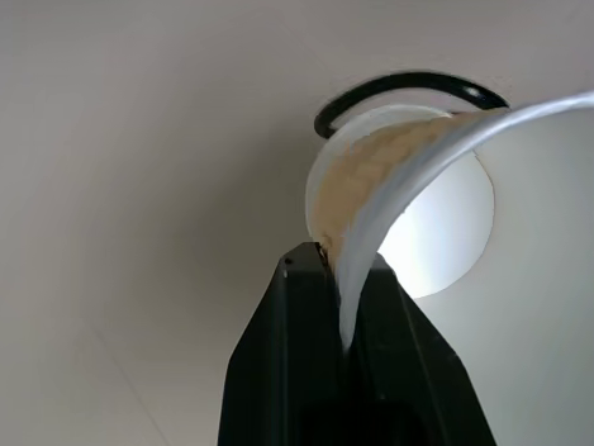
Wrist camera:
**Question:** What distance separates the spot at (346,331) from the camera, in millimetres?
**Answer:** About 67 millimetres

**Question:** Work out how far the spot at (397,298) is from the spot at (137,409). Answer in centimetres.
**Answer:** About 35.4 centimetres

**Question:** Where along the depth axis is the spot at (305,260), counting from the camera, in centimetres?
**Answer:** About 7.8 centimetres

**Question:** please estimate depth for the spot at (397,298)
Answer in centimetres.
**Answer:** About 7.0 centimetres

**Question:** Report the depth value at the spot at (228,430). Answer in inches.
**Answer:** About 2.3 inches

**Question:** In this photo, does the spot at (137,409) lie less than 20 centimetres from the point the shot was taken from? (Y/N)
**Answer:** N

